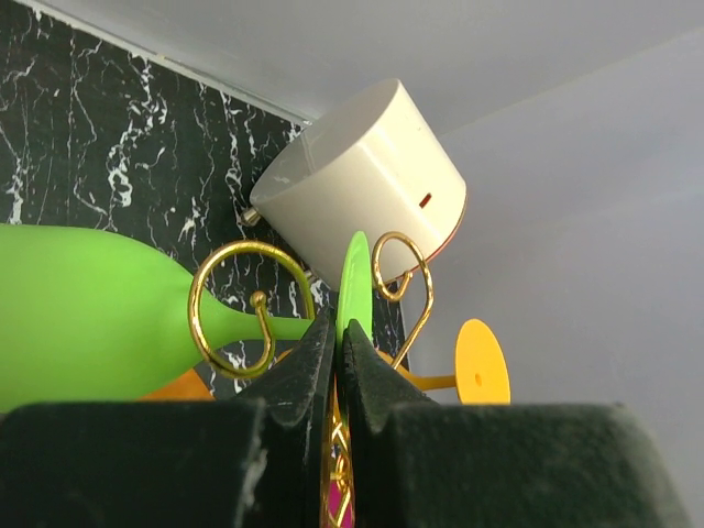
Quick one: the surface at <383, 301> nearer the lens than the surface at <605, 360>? nope
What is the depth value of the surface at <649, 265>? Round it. 63 cm
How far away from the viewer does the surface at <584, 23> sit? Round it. 61 cm
